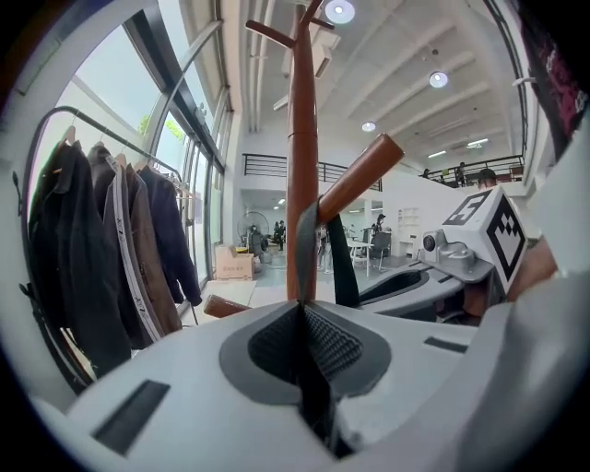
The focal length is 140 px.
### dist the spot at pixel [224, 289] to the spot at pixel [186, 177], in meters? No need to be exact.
1.88 meters.

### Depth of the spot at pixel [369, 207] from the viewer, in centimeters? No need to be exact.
553 centimeters.

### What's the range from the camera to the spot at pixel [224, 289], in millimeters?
2180 millimeters.

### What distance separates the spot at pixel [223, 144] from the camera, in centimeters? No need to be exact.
312 centimeters.

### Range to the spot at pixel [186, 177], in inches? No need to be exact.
59 inches.

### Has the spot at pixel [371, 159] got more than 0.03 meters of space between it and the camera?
Yes.

